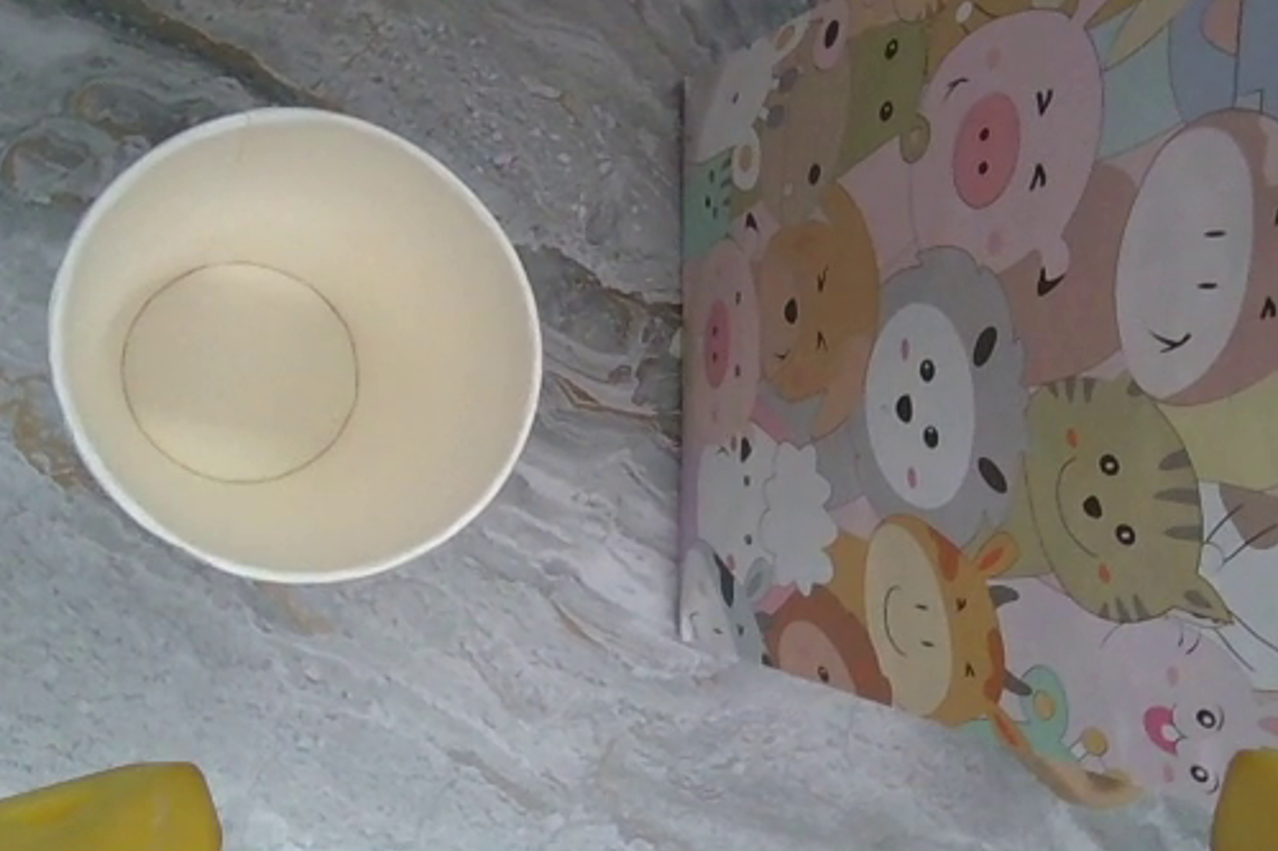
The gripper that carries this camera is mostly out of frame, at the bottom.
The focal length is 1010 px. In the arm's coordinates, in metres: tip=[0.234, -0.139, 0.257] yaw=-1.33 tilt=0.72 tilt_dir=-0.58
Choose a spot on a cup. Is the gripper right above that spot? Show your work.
Cup: at (295, 379)
Where the gripper would land: (267, 569)
Gap right in the image: about 0.003 m
Gap up in the image: about 0.056 m
Image right, in the arm's axes = (cos(yaw), sin(yaw)) = (cos(-1.33), sin(-1.33)) = (0.238, -0.971)
Image up, in the arm's axes = (-sin(yaw), cos(yaw)) = (0.971, 0.238)
Move = gap right * image right + gap up * image up = 0.003 * (0.238, -0.971) + 0.056 * (0.971, 0.238) = (0.055, 0.010) m
Goal = tip + move = (0.234, -0.139) + (0.055, 0.010) = (0.289, -0.129) m
Length of the move = sqrt(0.055^2 + 0.010^2) = 0.056 m
Lined up (within 0.02 m)? 0.056 >= 0.02, so no
